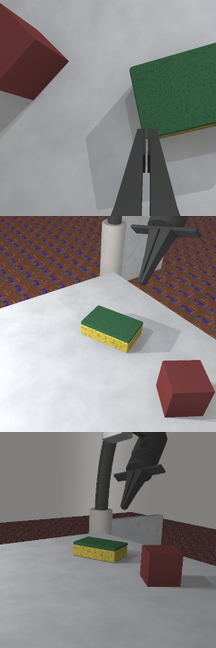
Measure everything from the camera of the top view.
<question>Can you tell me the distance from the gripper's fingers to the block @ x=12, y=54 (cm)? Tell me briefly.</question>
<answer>roughly 16 centimetres</answer>
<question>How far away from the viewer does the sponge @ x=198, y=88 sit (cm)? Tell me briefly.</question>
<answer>22 centimetres from the camera.</answer>
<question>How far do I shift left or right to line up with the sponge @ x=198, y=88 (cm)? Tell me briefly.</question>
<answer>4 centimetres right, roughly.</answer>
